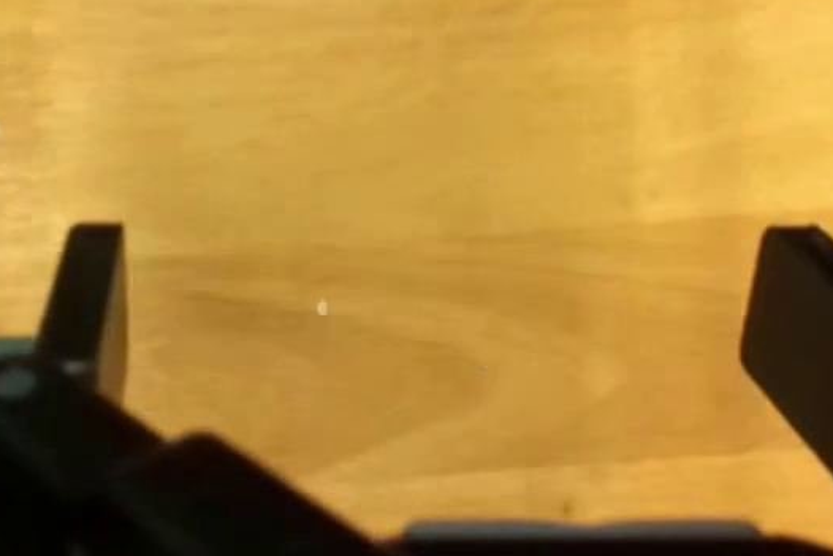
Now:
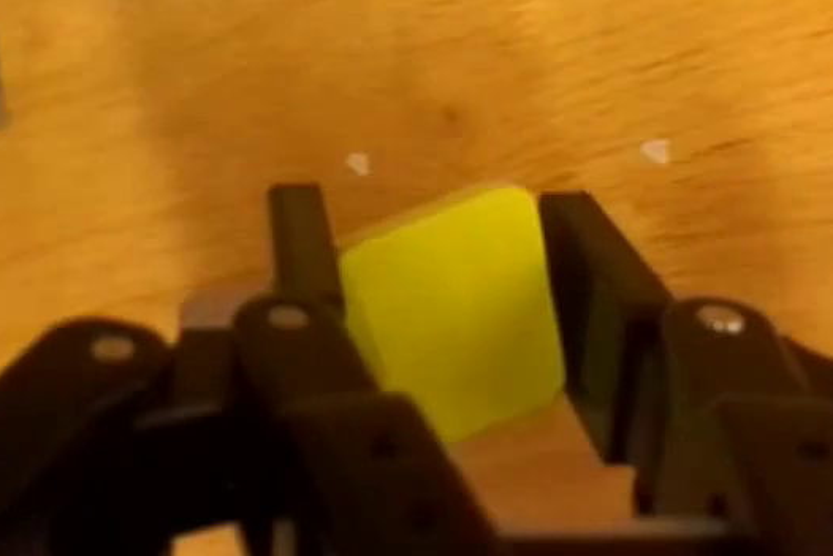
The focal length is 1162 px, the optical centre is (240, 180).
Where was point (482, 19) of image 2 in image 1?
out of view
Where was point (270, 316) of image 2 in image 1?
on the gripper
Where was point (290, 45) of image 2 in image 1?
hidden
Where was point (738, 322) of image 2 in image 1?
on the gripper
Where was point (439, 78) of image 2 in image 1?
out of view
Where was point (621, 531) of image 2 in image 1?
on the gripper
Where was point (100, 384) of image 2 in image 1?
on the gripper
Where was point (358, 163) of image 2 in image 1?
out of view
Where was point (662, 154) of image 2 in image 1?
out of view
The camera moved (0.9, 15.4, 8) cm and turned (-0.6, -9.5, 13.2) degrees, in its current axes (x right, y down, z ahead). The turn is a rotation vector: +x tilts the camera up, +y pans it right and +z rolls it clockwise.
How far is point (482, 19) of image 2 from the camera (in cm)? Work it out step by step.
Match in image 1: out of view, so can't triangulate
Estimated depth ≈ 28.9 cm
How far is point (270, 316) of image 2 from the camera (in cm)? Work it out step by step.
Match in image 1: it moves with the camera, so can't triangulate
Estimated depth ≈ 12.6 cm
